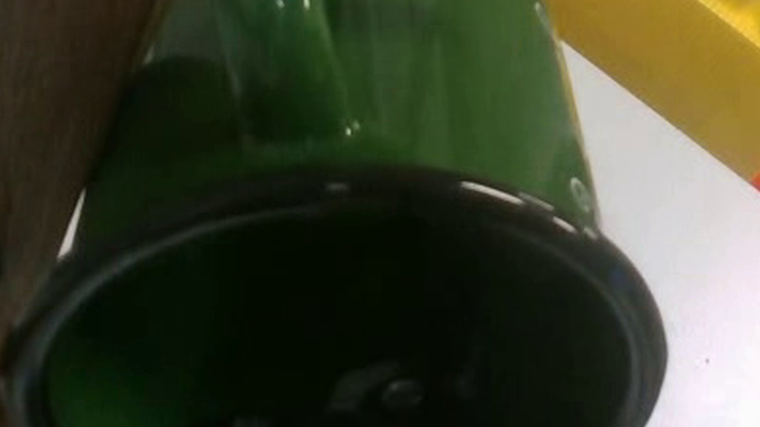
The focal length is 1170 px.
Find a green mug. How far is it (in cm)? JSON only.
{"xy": [338, 195], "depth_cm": 13.3}
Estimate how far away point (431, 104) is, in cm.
15.3
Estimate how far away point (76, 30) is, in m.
0.14
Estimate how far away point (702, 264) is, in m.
0.54
